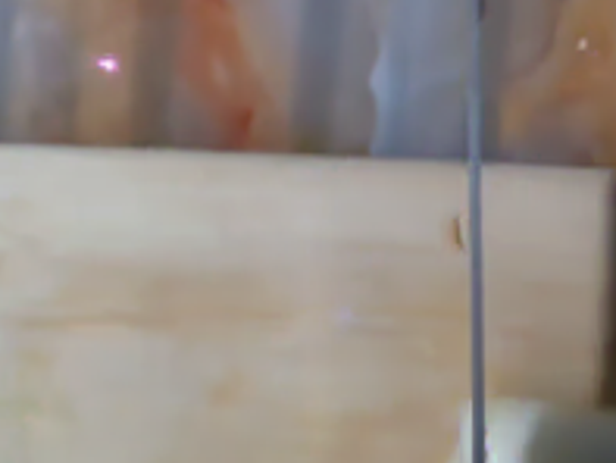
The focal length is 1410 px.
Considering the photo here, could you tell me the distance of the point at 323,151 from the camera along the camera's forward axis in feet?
1.093

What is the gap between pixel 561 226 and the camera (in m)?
0.303

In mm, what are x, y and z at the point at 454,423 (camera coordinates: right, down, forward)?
(32, 42, 310)

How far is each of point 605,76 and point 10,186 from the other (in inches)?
5.40

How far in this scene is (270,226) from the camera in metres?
0.318

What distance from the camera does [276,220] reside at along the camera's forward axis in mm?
318

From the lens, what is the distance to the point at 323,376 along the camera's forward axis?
31.6 centimetres

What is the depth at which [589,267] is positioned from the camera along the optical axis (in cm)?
30.1

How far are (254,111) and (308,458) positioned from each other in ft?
0.268

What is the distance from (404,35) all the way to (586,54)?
43 millimetres

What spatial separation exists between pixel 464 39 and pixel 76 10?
94mm

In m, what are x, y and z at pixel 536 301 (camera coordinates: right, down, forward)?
(0.049, 0.015, 0.304)

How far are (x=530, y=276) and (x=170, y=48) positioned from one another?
0.104 m

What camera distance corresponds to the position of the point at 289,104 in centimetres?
33.5

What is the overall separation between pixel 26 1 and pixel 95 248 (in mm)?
66

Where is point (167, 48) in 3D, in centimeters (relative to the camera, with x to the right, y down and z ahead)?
(-3.3, -4.4, 34.2)

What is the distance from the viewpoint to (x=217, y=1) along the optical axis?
339mm

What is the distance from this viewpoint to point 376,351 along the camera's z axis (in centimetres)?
31.3
